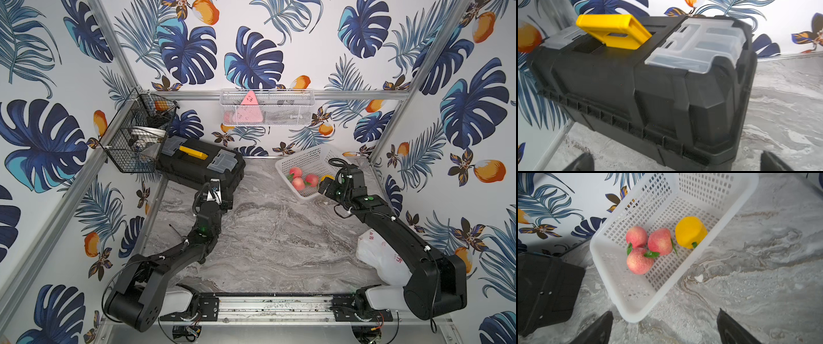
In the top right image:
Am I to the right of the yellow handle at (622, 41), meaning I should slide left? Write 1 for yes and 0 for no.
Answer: 1
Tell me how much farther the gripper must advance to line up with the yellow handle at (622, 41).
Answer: The yellow handle at (622, 41) lies ahead of the gripper tips, along the gripper axis, by 20.5 cm.
